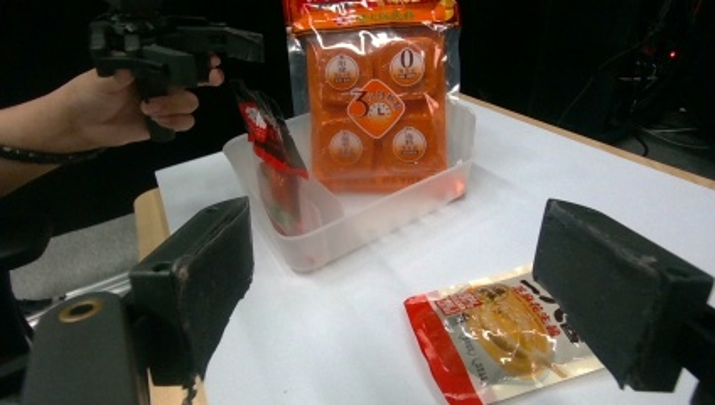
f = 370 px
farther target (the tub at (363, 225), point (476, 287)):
the tub at (363, 225)
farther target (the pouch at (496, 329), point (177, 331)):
the pouch at (496, 329)
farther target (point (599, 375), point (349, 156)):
point (349, 156)
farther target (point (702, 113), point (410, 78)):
point (702, 113)
